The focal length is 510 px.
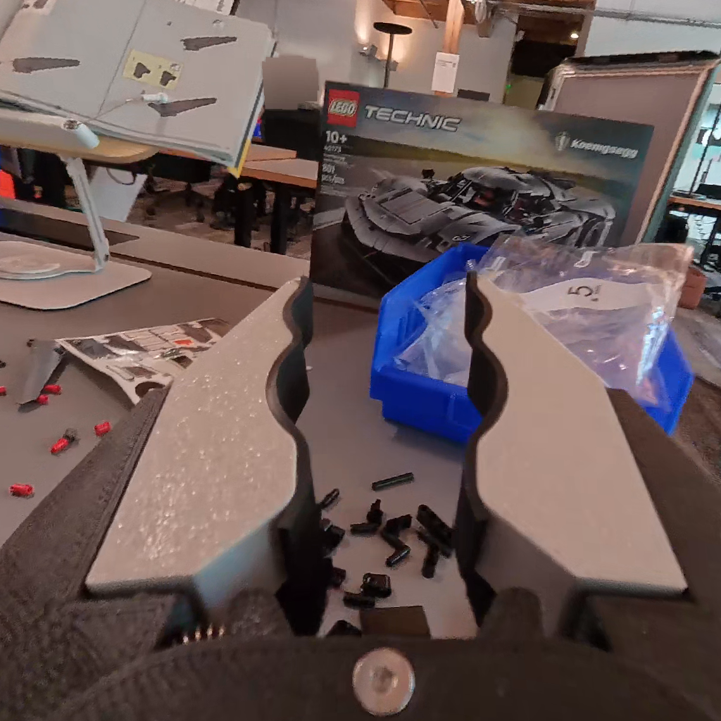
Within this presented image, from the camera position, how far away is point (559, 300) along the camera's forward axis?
1.391ft

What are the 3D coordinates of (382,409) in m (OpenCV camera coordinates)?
(0.022, 0.039, 0.432)

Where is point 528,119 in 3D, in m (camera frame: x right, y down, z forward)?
(0.189, -0.267, 0.535)

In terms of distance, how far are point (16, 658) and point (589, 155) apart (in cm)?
60.3

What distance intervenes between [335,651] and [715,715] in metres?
0.04

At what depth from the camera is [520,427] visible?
0.273ft

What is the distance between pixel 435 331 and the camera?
1.349ft

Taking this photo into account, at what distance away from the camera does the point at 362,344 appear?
21.70 inches

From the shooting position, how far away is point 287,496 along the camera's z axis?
7.4 cm

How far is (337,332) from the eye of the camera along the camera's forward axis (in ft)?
1.87

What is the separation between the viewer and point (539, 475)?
0.07m

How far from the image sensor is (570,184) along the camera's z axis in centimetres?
54.2

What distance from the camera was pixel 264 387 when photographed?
9.4 centimetres

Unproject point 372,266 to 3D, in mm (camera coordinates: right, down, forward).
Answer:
(21, -128, 676)
